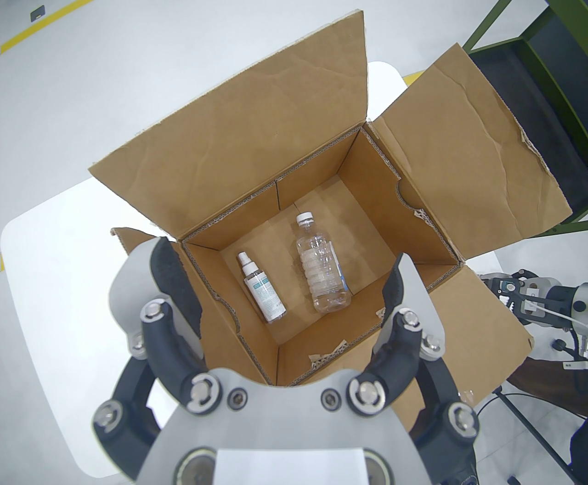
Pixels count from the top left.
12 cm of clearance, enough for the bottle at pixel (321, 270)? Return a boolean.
true
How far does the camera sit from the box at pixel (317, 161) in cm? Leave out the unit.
31.6
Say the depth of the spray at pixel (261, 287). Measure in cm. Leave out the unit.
39.0
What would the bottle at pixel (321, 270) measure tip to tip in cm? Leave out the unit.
18.2
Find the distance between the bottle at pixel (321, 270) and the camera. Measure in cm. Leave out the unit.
38.7
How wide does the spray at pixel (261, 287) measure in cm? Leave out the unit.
3.9
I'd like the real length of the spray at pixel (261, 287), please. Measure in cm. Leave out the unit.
13.9
